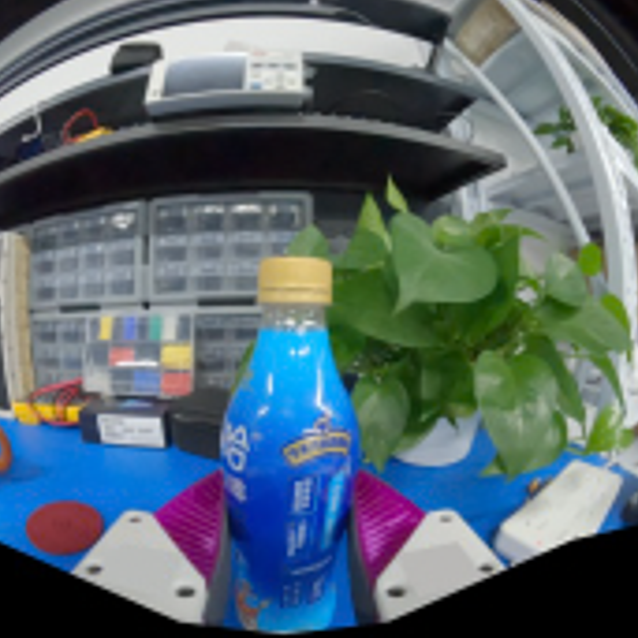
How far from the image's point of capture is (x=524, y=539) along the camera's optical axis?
0.552 ft

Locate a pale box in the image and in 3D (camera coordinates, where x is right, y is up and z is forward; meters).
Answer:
[229, 80], at (-0.104, 0.310, 0.322)

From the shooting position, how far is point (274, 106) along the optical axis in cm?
37.0

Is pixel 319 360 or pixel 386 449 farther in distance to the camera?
pixel 386 449

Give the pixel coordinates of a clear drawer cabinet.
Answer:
[166, 296]

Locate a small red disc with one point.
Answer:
[65,524]

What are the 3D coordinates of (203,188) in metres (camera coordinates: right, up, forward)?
(-0.244, 0.289, 0.638)

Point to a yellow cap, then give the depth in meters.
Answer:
[296, 285], 0.103 meters

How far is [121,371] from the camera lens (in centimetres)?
43.9

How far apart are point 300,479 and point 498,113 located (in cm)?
119.8

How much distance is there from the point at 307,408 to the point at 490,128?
1.10 m

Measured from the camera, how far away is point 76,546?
0.16m

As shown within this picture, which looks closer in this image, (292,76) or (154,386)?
(292,76)

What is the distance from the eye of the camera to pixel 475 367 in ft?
0.59

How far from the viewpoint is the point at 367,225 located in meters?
0.38

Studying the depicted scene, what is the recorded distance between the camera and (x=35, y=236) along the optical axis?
1.455 feet

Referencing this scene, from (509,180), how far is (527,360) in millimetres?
614

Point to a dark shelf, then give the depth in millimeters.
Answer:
[221,154], 465 millimeters

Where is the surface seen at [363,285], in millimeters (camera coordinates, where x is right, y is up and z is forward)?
(31, 23, 220)

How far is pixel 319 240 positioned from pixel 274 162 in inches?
8.95

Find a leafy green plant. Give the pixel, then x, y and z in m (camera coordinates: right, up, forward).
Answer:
[475,326], at (0.119, -0.004, 0.227)

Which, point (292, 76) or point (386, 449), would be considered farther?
point (292, 76)

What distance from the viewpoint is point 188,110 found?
0.35 meters
